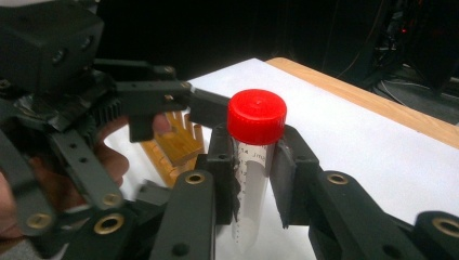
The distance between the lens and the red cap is 0.07m.
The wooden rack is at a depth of 0.24m.
